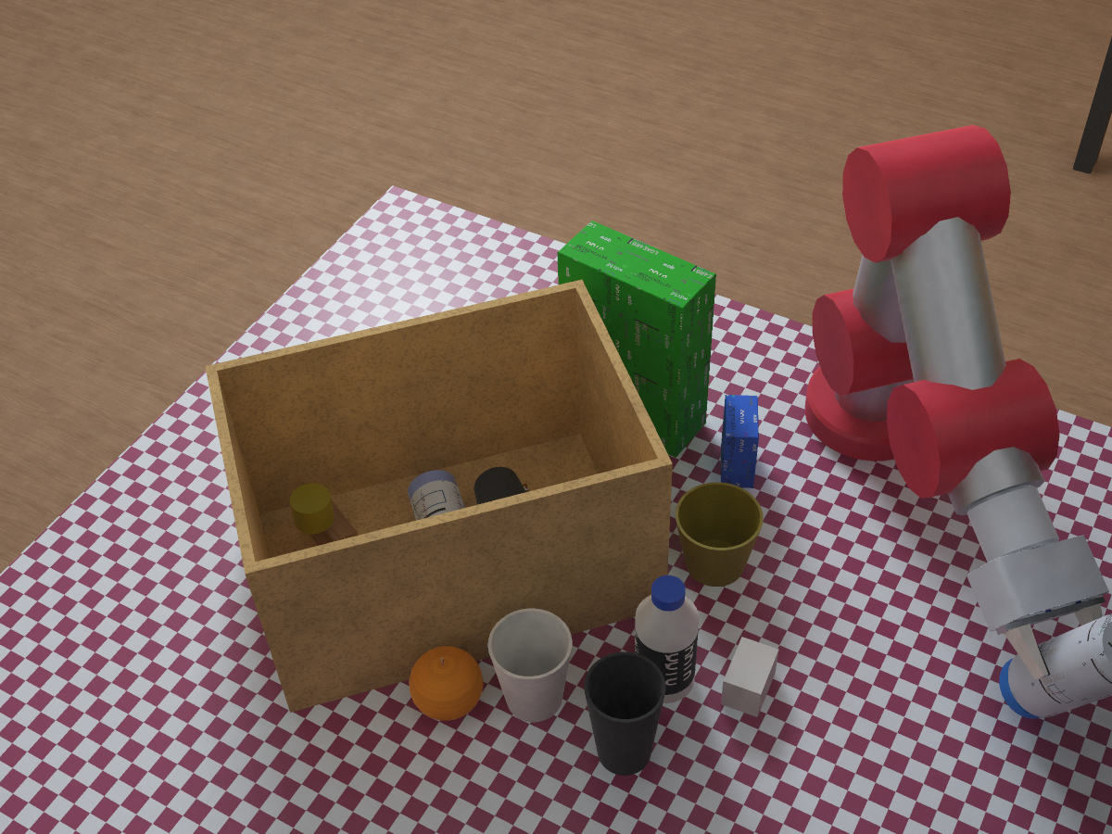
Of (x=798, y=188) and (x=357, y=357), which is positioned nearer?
(x=357, y=357)

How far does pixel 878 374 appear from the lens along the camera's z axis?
1425 millimetres

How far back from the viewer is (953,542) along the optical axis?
1.434 metres

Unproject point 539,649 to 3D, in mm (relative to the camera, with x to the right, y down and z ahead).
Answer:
(-15, 219, 1313)

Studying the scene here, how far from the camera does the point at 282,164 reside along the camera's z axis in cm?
348.2

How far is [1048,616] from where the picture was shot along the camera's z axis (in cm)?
122.2

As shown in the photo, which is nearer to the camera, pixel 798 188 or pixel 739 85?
pixel 798 188

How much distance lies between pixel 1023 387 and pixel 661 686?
42.2cm

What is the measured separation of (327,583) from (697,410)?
19.52 inches

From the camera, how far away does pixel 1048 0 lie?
3890mm

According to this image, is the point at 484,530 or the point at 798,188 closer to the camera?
the point at 484,530

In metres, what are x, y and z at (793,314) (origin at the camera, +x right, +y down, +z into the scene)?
(0.522, -0.225, 3.048)

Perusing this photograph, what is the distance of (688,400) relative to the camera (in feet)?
4.865

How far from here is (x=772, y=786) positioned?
1253 mm

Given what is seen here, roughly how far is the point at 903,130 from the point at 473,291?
2.103 metres

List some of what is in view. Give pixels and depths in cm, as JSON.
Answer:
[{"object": "box", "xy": [650, 322], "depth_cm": 140.5}, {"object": "cup", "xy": [531, 655], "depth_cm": 132.0}]

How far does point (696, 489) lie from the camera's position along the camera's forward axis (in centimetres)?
139.4

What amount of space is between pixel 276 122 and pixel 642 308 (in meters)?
2.442
